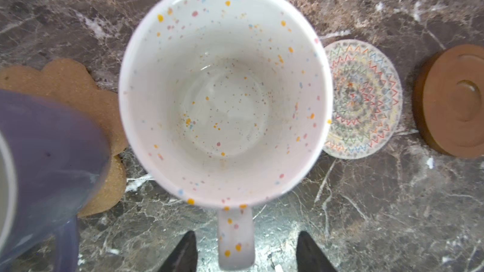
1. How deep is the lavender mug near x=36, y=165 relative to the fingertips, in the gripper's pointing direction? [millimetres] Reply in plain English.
The along-axis distance from the fingertips to the lavender mug near x=36, y=165 works out to 14 millimetres.
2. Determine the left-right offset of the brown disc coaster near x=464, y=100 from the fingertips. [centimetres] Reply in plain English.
The lateral offset of the brown disc coaster near x=464, y=100 from the gripper fingertips is 22.9 centimetres right.
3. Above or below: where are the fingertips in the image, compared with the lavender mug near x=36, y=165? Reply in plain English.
The fingertips appear below the lavender mug near x=36, y=165 in the image.
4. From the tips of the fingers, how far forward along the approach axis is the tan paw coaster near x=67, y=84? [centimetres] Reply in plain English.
Only counting the approach direction, the tan paw coaster near x=67, y=84 is forward of the fingertip plane by 9.9 centimetres.
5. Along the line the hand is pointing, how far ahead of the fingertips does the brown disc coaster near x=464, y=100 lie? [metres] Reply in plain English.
For the fingertips to be even with the brown disc coaster near x=464, y=100, the arm must advance 0.134 metres.
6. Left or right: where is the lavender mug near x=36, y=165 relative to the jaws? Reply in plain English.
To reach the lavender mug near x=36, y=165, the hand has to go left.
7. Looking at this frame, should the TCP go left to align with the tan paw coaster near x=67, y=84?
Yes
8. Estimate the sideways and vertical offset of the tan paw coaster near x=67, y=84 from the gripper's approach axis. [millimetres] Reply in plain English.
The sideways and vertical offset from the gripper's axis to the tan paw coaster near x=67, y=84 is 140 millimetres left and 44 millimetres up.
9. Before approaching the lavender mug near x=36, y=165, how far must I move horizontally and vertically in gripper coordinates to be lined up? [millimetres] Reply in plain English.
To center the lavender mug near x=36, y=165 on the tool axis, the gripper moves 94 millimetres left and 32 millimetres up.
